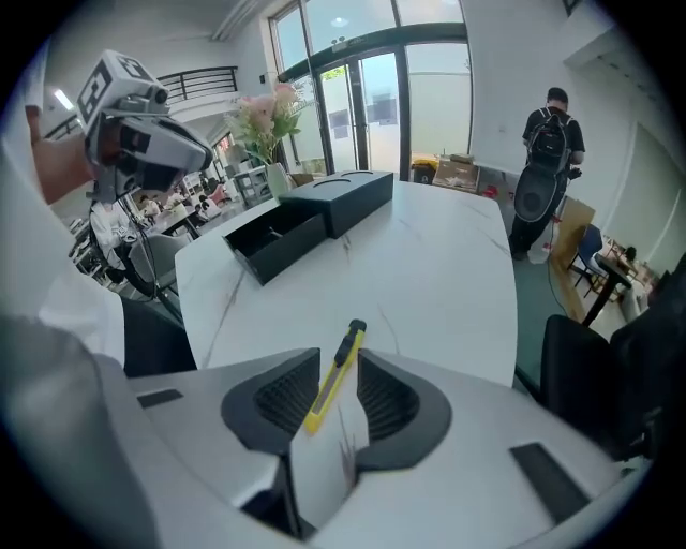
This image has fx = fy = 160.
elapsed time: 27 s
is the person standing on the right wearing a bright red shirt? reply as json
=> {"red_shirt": false, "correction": "the shirt is black"}
Is point (254, 278) farther from the camera than point (249, 162), or is it the other way around?
=> I'd go with point (249, 162).
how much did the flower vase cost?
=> can't tell from a photo
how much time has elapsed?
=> 27 seconds
please estimate depth for point (443, 176)
=> It's 64.3 inches away.
Who's farther from the camera here, point (279, 264) or point (215, 339)?
=> point (279, 264)
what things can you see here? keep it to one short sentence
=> there's a white marble-look table with a yellow cutter and a dark box with an open drawer, plus flowers in a vase, glass doors, chairs and a person standing.
What's the depth to the knife at (334, 370)?
=> About 4.9 inches.
